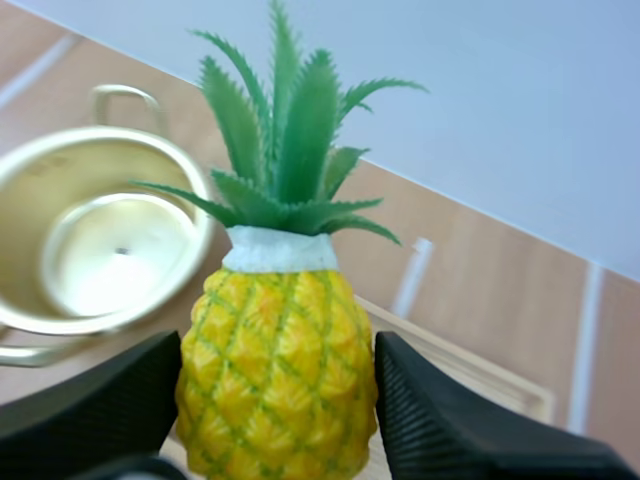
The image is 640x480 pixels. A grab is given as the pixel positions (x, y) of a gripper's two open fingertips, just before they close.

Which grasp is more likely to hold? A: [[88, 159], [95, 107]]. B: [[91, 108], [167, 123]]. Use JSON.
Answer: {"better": "B", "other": "blocked"}

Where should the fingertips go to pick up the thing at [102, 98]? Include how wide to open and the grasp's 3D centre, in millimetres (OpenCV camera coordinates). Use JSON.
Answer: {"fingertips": [[125, 125], [135, 102]], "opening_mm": 26, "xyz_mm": [-160, -109, 320]}

